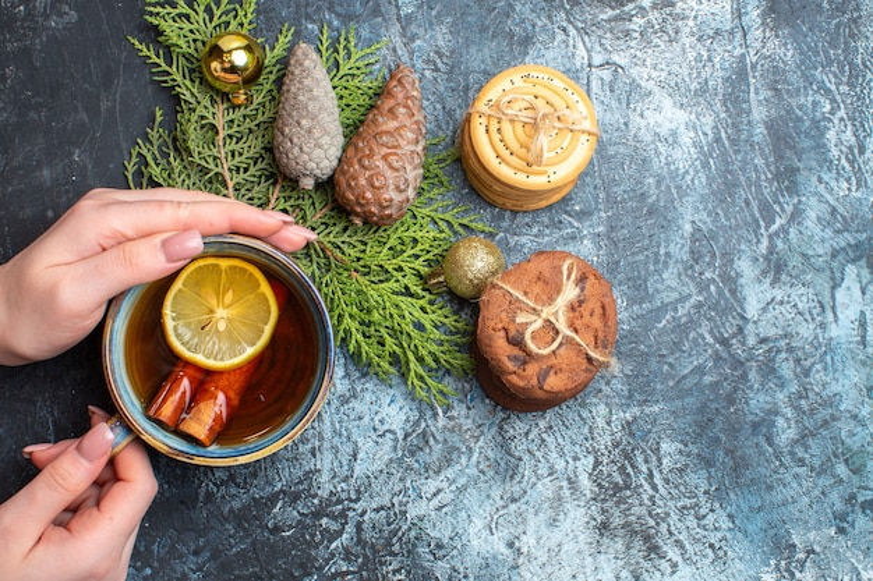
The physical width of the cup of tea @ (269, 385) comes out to 0.105 m.
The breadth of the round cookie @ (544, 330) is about 0.067 m.
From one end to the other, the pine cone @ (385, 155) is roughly 0.078 m.
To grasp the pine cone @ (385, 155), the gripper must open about 0.038 m.
